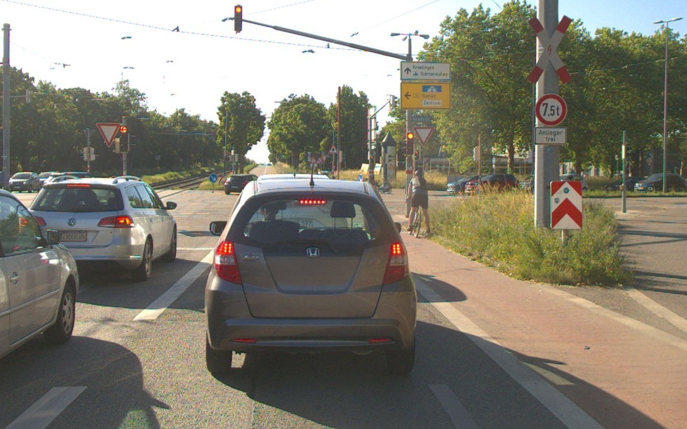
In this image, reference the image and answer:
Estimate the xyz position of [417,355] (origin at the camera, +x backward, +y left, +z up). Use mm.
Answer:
(-6381, -589, -1074)

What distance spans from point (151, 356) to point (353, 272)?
2.20m

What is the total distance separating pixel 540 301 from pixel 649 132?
76.2 metres

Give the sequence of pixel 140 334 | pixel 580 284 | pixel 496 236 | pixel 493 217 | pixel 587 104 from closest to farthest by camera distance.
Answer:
pixel 140 334
pixel 580 284
pixel 496 236
pixel 493 217
pixel 587 104

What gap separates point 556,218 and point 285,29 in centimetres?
1675

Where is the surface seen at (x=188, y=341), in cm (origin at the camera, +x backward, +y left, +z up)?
(-742, 146, -114)

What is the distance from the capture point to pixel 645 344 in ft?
25.2

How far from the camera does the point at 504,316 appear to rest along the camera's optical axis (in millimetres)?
9110

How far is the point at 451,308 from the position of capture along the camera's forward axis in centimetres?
962

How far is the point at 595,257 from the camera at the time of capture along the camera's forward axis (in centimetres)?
1264

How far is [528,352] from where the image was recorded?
24.1 ft

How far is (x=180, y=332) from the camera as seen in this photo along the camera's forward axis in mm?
7907

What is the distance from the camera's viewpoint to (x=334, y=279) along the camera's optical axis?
19.3 feet

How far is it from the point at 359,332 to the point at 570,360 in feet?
7.23

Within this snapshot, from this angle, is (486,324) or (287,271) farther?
(486,324)

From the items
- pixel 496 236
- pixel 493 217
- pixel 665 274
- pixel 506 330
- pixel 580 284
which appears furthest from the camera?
pixel 493 217

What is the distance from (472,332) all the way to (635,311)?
2650 millimetres

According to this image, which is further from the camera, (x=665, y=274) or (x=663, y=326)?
(x=665, y=274)

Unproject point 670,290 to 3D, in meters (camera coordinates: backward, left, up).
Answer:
(-11.61, -4.73, -1.05)

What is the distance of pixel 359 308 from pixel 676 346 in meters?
3.58

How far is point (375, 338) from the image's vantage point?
5.74m

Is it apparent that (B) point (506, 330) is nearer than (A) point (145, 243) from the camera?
Yes

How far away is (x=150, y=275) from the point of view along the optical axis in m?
11.8
